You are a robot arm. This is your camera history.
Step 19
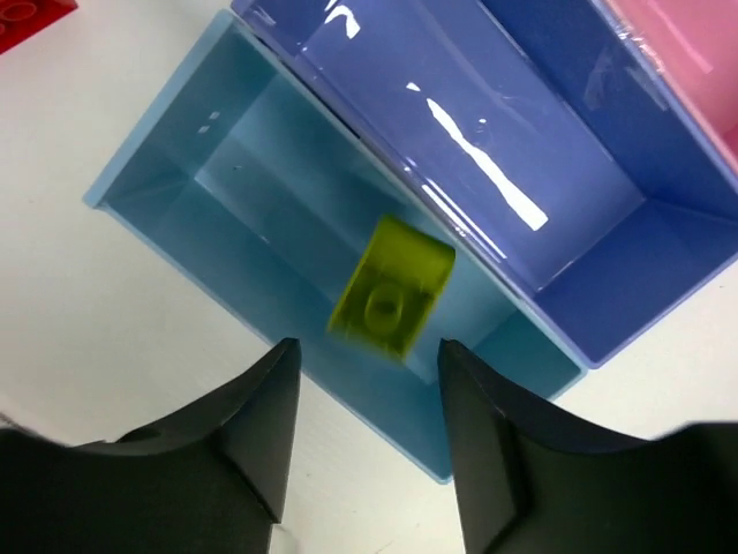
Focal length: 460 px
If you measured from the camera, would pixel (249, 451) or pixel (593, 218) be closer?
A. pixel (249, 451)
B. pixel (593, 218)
A.
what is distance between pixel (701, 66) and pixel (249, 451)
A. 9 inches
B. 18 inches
A.
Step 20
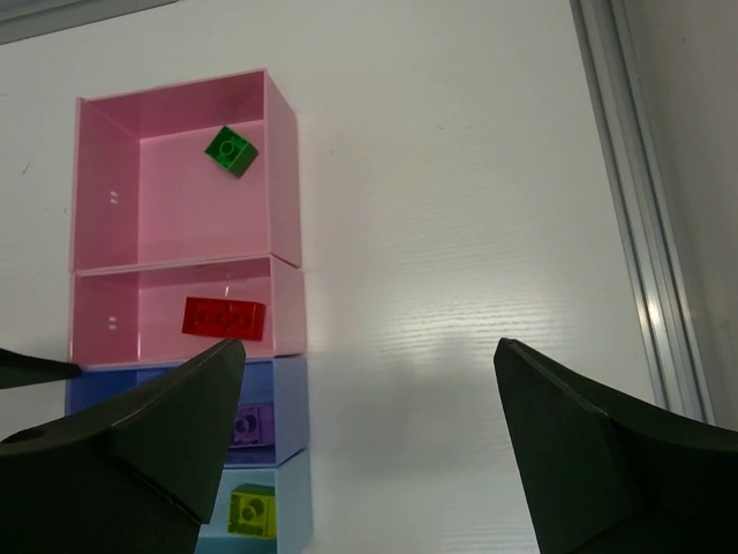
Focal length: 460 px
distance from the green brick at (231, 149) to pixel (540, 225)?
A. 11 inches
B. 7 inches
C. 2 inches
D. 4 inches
A.
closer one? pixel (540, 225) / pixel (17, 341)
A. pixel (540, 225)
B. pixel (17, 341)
A.
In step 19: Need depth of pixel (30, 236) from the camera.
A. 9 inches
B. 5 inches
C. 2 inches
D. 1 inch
A.
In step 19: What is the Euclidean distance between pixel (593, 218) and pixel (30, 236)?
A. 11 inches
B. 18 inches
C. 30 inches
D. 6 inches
A.
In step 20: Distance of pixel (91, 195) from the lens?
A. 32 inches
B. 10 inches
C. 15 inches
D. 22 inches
C.
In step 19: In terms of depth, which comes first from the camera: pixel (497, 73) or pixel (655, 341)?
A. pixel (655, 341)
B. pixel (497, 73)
B.
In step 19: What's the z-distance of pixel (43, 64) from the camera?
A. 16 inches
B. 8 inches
B.
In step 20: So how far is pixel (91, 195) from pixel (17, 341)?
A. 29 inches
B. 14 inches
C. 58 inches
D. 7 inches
D.
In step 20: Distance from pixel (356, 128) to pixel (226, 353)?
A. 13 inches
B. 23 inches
A.
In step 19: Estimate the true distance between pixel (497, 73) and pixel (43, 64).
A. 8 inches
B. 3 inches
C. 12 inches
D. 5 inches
A.
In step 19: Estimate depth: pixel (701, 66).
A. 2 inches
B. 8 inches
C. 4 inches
B.
